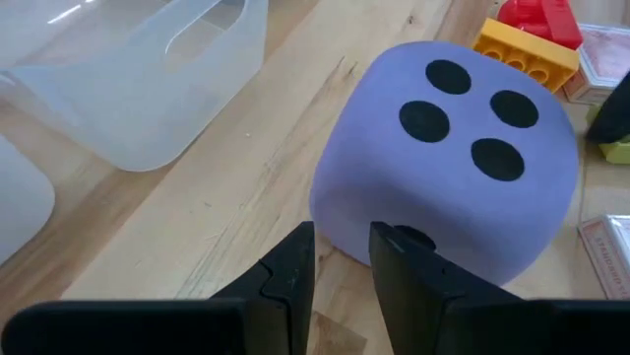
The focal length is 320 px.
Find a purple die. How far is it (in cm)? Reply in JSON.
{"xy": [449, 161], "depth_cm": 9.7}
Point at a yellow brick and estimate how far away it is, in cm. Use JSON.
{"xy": [530, 53], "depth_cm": 20.6}
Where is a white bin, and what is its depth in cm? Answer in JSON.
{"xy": [125, 70], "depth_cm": 11.4}
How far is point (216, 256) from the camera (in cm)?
15.7
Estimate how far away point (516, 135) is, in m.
0.10
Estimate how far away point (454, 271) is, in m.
0.07
